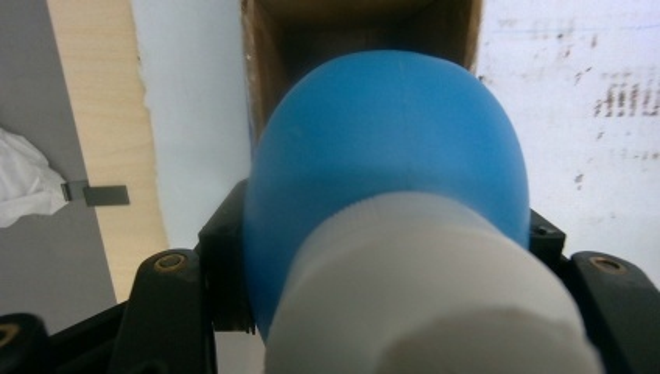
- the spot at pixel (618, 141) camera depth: 0.324 m.
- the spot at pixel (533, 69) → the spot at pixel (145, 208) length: 0.402 m.
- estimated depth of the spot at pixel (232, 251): 0.092 m.
